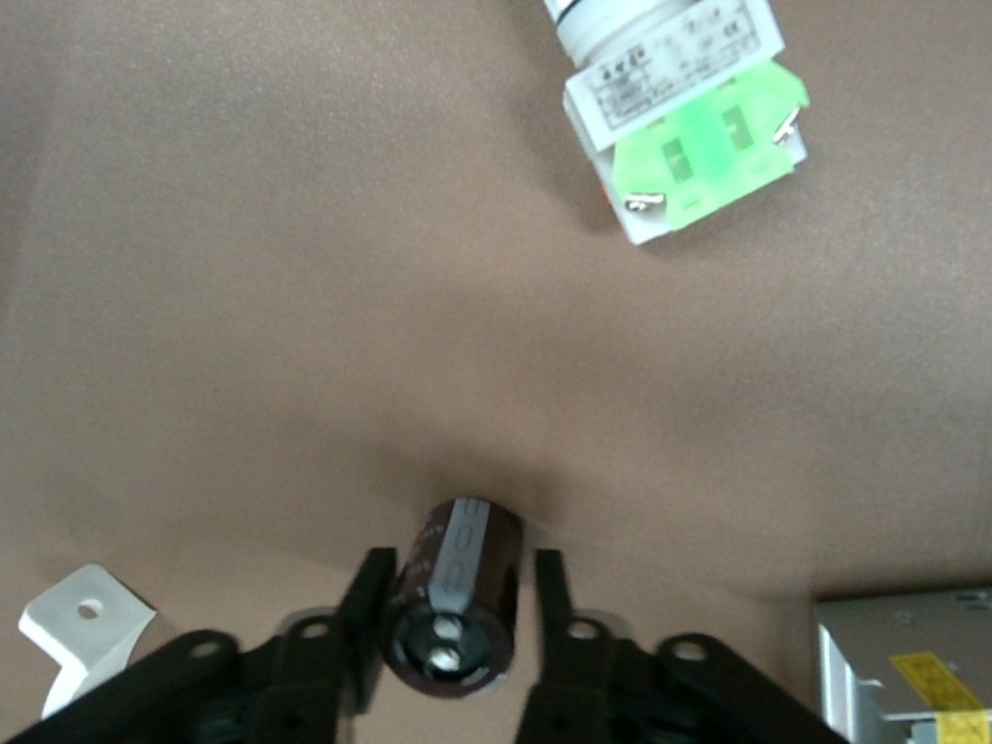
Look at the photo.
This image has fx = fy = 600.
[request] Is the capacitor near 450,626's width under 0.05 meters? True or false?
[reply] True
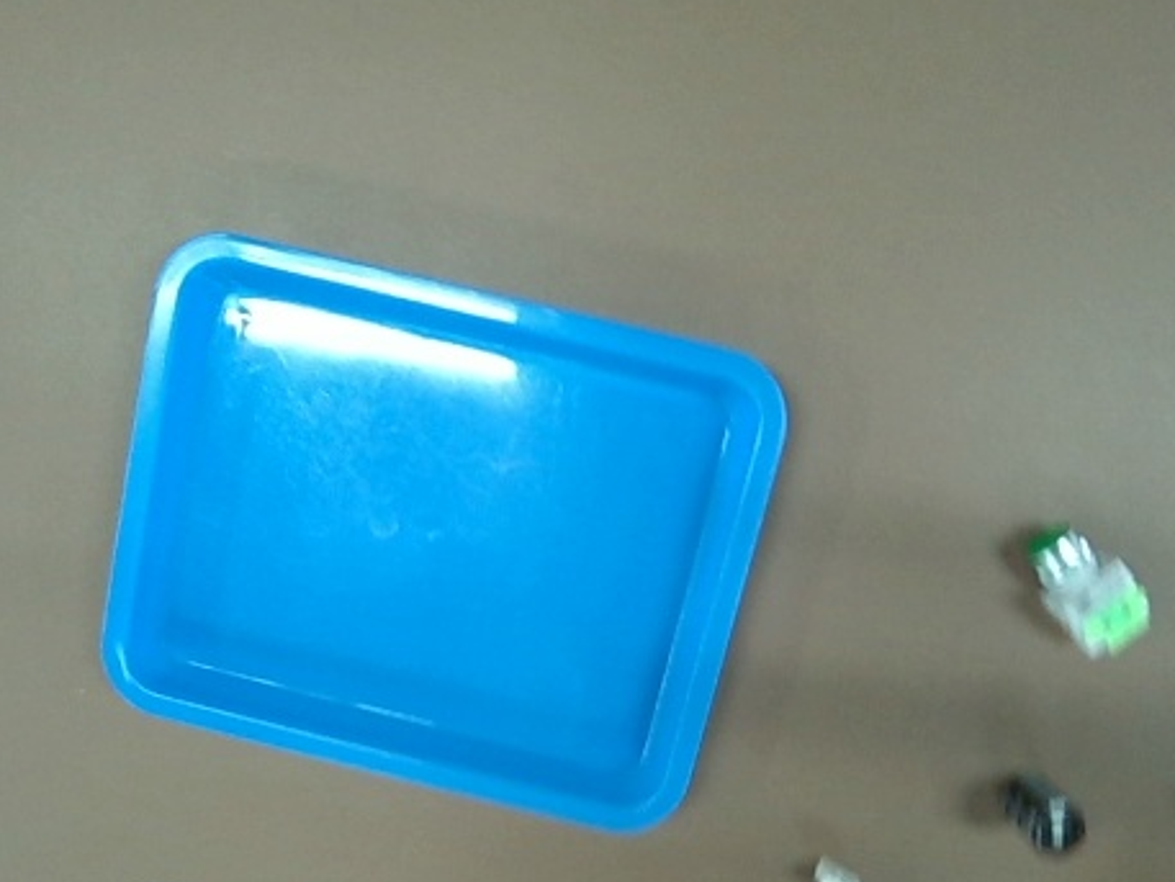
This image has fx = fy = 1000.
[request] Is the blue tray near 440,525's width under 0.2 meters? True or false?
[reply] False
